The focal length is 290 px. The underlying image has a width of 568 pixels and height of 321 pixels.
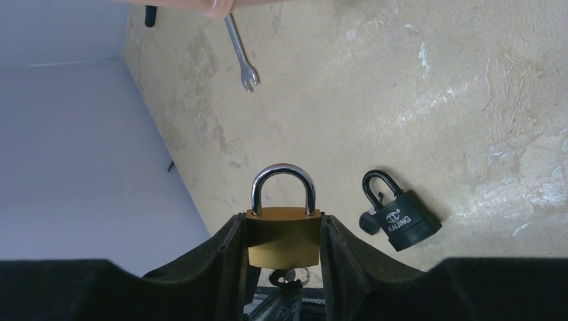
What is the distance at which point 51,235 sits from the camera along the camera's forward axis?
0.62 meters

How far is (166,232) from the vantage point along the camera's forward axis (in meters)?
0.74

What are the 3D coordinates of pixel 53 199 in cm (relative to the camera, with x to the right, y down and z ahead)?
(-52.3, 7.8, 63.9)

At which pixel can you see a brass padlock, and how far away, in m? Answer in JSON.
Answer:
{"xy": [281, 242], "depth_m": 0.144}

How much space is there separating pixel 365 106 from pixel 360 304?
0.27m

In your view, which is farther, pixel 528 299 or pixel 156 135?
pixel 156 135

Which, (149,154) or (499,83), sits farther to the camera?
(149,154)

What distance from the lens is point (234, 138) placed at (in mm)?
519

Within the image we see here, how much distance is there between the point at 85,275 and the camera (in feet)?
0.11

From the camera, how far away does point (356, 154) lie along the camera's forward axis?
1.124 ft

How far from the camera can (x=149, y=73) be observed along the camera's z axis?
69.7 centimetres

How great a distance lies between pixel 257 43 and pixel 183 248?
574 millimetres

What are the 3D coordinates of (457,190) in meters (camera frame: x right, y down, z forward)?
(0.159, 0.024, 0.273)

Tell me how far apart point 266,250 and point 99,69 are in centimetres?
86.3

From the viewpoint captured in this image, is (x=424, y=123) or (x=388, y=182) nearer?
(x=424, y=123)

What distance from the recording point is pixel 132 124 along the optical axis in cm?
78.2

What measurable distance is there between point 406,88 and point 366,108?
4.8 centimetres

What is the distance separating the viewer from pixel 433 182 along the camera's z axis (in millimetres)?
287

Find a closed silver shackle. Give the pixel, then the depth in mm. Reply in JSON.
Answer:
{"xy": [282, 182], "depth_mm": 462}
